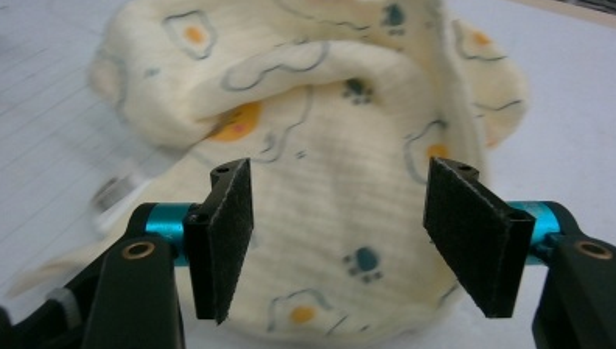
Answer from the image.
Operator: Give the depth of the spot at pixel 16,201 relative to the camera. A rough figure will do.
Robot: The camera sees the spot at pixel 16,201 at a depth of 16 centimeters.
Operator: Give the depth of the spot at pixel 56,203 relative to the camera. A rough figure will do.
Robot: The camera sees the spot at pixel 56,203 at a depth of 16 centimeters.
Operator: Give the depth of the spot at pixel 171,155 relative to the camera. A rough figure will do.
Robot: The camera sees the spot at pixel 171,155 at a depth of 18 centimeters.
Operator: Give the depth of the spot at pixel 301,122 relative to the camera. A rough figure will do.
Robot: The camera sees the spot at pixel 301,122 at a depth of 17 centimeters.
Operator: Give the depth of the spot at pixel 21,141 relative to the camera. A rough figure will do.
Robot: The camera sees the spot at pixel 21,141 at a depth of 19 centimeters.
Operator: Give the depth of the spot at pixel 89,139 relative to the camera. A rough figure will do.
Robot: The camera sees the spot at pixel 89,139 at a depth of 19 centimeters.
